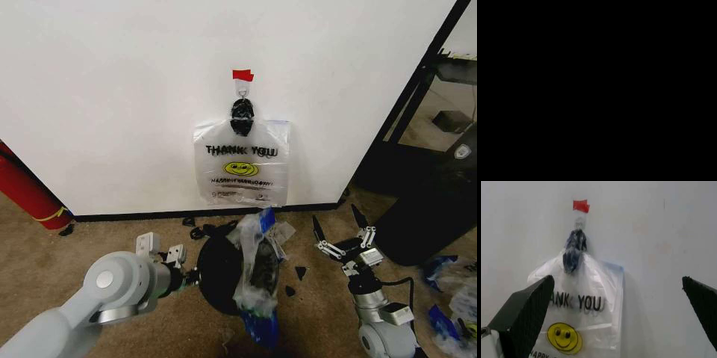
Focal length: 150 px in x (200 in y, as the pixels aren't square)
Can you measure the wall at pixel (652, 272) to the point at (569, 339) in mm? Answer: Approximately 281 millimetres.
Estimate depth: the wall at pixel (652, 272). Report lengths in mm. Answer: Approximately 444 millimetres.
whats closer to the camera the point at (684, 194) or the point at (521, 188) Answer: The point at (684, 194).
Say how much deeper the point at (562, 217) sits than the point at (568, 310). Report lengths in mm. Answer: Approximately 80 millimetres.
Pick the nearer of the point at (487, 273) and the point at (605, 207). Answer: The point at (605, 207).
i need the depth for the point at (569, 339)
Report lengths in mm. Answer: Approximately 440 millimetres.
what's the real distance the point at (568, 310) to the point at (487, 273)
Report lengths in mm. Answer: Approximately 394 millimetres.
Give an estimate of the distance between the point at (562, 217) and the point at (521, 188). Report lengths in mm. Answer: Approximately 199 millimetres.
